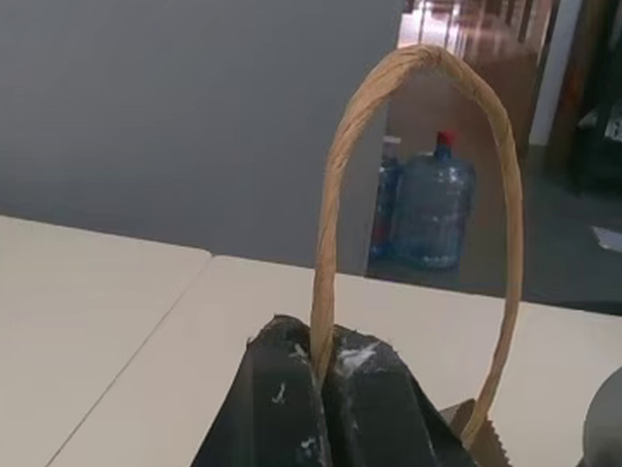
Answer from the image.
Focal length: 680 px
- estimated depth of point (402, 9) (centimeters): 69
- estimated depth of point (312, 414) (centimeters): 7
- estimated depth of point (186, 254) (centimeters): 67
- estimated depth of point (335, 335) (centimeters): 9
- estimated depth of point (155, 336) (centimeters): 53
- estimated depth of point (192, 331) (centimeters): 54
